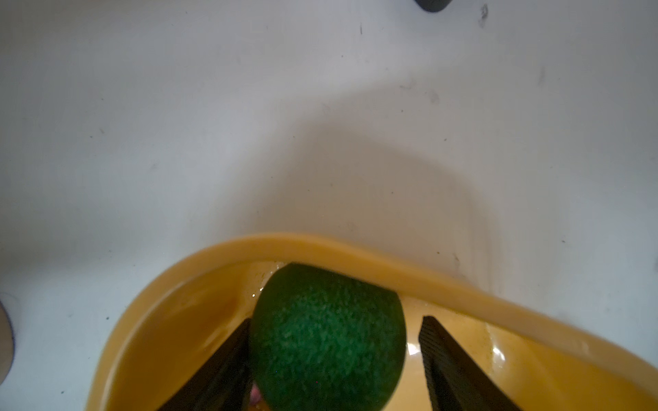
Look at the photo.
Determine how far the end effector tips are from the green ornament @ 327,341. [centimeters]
2.2cm.
